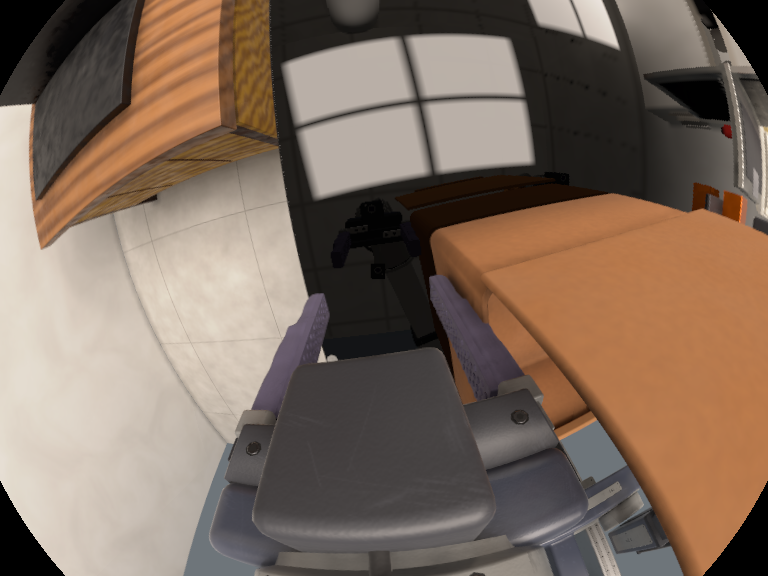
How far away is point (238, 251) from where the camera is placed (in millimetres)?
964

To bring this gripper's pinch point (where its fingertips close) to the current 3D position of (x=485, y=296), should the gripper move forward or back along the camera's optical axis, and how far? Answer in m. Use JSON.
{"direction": "back", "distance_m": 0.067}

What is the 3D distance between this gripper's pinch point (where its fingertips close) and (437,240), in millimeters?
58

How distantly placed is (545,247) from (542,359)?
20.5 centimetres

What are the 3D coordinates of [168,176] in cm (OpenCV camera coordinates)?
(-63.1, -32.6, 52.2)

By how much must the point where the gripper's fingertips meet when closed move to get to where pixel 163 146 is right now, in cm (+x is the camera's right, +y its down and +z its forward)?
(-34.1, -22.7, 8.8)

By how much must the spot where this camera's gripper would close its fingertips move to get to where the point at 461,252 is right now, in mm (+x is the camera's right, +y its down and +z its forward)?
(47, -25, -30)

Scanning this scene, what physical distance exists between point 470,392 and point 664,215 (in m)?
0.208

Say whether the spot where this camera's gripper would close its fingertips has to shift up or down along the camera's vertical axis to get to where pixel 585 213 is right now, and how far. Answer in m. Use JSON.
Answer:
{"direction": "up", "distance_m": 0.060}

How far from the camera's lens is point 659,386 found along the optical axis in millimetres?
28

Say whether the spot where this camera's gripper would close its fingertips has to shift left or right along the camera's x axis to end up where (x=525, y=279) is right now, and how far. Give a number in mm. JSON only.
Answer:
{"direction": "right", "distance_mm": 54}

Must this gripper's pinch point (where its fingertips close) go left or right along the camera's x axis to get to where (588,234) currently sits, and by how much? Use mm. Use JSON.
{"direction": "right", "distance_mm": 120}

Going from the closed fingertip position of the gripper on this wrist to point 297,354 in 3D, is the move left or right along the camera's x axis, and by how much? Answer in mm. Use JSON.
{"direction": "left", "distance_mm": 34}

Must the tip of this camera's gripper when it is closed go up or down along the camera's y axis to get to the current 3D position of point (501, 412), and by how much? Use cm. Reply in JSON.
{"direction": "down", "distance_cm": 2.5}

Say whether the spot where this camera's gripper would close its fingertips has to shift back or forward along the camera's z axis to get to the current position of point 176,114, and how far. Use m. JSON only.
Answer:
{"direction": "forward", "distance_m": 0.070}

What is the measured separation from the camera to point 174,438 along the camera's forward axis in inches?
41.01

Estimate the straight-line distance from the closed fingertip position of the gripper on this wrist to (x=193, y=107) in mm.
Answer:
393

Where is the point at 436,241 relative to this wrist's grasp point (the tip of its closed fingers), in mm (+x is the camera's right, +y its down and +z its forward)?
(41, -39, 12)

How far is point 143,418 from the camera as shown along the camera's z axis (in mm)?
857

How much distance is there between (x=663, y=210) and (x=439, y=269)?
203 mm
